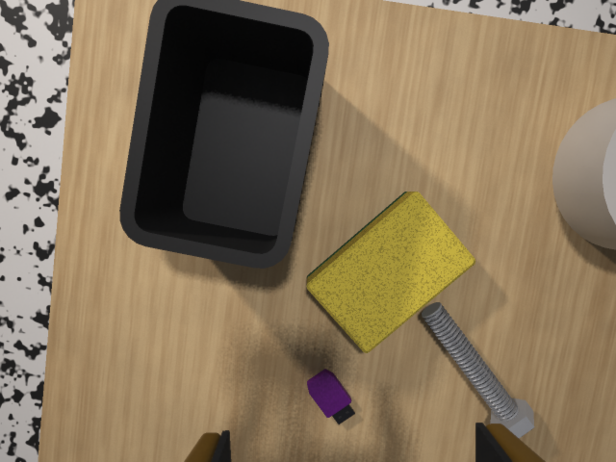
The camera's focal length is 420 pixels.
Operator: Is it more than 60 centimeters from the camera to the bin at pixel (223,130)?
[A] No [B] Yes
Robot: [A] No
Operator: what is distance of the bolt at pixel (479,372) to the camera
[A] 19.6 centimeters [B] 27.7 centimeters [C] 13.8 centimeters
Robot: [B] 27.7 centimeters
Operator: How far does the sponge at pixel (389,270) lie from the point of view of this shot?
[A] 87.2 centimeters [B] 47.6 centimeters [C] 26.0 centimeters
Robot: [C] 26.0 centimeters
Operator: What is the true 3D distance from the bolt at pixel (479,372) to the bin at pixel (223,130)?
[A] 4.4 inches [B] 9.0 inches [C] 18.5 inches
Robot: [B] 9.0 inches
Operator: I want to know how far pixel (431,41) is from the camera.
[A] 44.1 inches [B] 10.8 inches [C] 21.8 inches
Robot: [B] 10.8 inches
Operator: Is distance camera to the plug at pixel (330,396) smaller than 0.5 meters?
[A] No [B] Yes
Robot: [B] Yes
